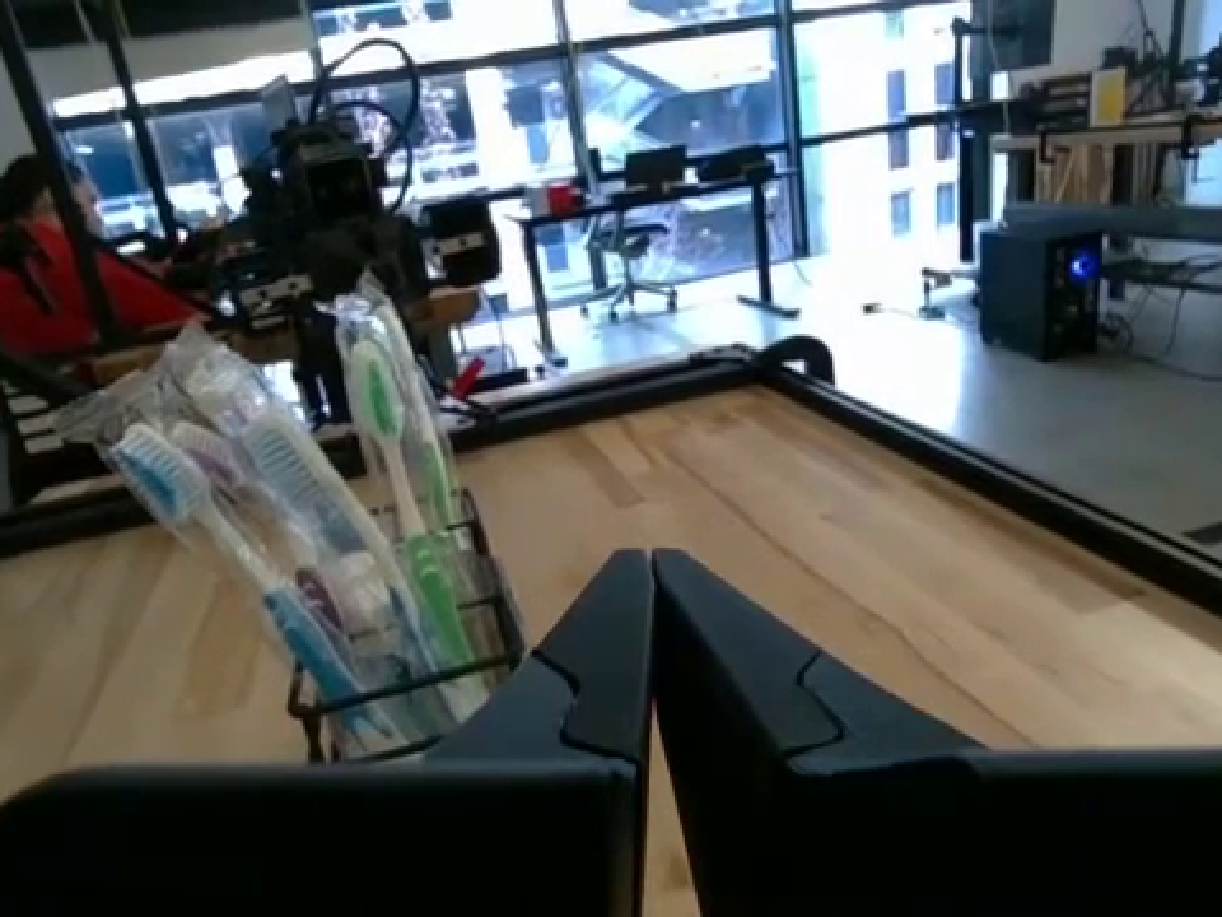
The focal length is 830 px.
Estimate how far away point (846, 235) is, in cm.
482.3
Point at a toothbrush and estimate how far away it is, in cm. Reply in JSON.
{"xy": [380, 421], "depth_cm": 26.0}
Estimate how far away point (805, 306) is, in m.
4.342
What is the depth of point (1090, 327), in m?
3.089
